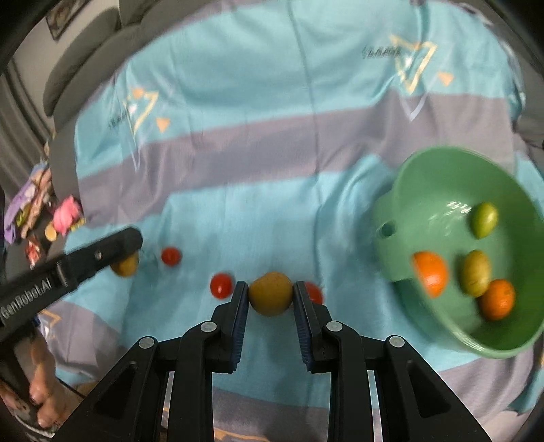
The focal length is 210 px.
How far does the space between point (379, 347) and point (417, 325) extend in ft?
0.30

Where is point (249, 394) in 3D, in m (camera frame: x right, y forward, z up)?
(-0.019, 0.140, -0.138)

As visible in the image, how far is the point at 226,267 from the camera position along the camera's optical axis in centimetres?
24.4

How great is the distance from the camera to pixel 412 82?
0.24 m

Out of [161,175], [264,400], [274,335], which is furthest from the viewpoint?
[161,175]

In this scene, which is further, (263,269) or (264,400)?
(263,269)

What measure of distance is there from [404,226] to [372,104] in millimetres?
243

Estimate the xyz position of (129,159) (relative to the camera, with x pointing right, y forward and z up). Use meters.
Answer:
(-0.335, 0.390, 0.173)

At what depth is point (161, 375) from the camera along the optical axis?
0.06 m

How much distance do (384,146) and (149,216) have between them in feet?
1.36

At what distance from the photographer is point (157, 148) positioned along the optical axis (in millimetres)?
368

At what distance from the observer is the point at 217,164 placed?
1.111 ft

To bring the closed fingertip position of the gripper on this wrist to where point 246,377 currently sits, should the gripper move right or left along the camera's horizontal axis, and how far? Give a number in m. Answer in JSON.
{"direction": "left", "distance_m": 0.023}

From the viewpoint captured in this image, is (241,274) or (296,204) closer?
(241,274)

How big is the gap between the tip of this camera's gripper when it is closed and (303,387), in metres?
0.09

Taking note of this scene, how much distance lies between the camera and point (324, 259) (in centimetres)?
20.4

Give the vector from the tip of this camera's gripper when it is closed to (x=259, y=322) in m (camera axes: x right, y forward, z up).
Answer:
(-0.013, 0.061, -0.050)

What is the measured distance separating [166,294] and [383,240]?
253mm

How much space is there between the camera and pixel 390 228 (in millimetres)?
129

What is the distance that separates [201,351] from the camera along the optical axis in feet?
0.21

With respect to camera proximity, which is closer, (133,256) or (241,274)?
(133,256)

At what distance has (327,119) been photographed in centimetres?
31.7

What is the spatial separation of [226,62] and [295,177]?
0.858 feet

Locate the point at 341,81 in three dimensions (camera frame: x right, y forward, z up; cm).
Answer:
(12.5, 28.6, 27.0)

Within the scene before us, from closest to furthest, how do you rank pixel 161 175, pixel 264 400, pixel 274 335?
pixel 264 400
pixel 274 335
pixel 161 175

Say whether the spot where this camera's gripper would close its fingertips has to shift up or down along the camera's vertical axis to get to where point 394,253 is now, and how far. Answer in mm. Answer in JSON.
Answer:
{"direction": "up", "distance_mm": 23}

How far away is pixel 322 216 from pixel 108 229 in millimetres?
465
